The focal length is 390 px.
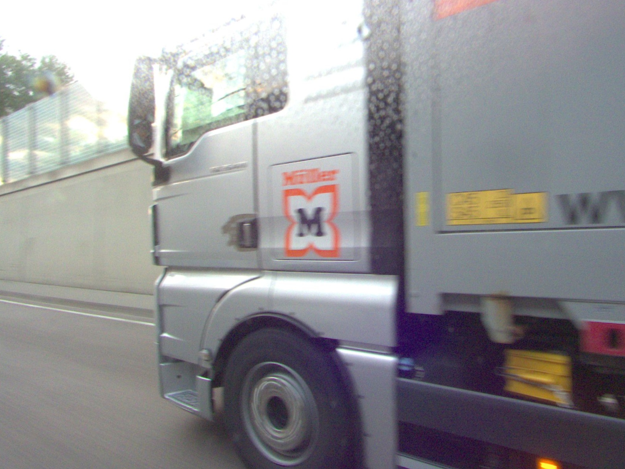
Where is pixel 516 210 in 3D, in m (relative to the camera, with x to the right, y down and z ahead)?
(0.81, -0.09, 1.47)

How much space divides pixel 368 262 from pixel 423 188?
52cm

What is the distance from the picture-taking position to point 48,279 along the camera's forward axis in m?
13.9

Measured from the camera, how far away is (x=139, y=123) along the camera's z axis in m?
2.77

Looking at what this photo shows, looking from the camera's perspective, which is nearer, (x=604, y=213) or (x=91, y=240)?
(x=604, y=213)

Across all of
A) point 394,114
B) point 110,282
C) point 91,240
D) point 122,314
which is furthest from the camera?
point 91,240

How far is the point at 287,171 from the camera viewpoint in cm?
218

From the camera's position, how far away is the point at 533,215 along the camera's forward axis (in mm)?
1519

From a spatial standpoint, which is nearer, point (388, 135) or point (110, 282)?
point (388, 135)

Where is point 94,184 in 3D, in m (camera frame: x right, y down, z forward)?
(-6.80, -1.51, 12.61)

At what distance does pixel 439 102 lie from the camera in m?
1.61

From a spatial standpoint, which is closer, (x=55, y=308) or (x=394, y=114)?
(x=394, y=114)

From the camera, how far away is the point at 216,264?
261 centimetres

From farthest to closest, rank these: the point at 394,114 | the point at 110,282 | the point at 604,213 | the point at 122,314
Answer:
1. the point at 110,282
2. the point at 122,314
3. the point at 394,114
4. the point at 604,213

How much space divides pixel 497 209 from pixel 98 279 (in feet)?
42.4

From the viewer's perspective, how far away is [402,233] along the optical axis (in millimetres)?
1933

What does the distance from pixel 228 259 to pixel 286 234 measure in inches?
22.4

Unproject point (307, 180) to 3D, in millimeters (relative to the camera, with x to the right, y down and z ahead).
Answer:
(-19, -285, 2139)

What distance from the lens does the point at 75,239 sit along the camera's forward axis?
13004 mm

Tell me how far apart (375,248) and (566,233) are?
882mm

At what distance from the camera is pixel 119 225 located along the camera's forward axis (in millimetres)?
11644

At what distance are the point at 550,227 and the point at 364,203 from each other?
910mm

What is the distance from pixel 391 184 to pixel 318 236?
1.57 ft
